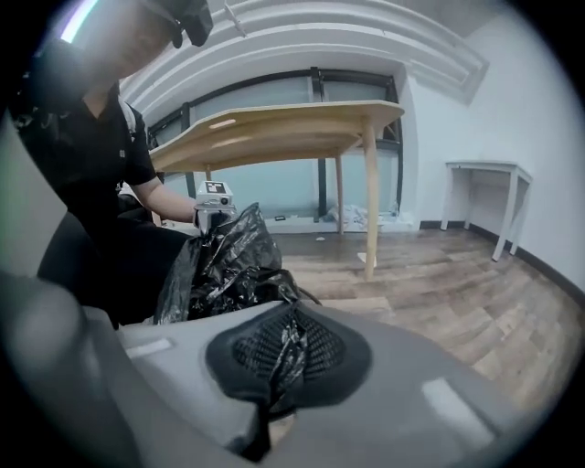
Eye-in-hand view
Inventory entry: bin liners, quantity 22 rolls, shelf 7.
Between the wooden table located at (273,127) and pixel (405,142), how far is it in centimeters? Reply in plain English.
Best guess: 153.0 centimeters.
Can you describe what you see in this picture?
A person in dark clothes is handling a black plastic bag near a light wooden table, in a room with white walls and a wood-look floor.
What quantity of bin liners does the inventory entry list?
22 rolls
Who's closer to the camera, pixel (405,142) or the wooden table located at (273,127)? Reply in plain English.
The wooden table located at (273,127) sits closer.
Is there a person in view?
Yes, there is a person on the left.
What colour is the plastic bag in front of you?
The plastic bag is black.
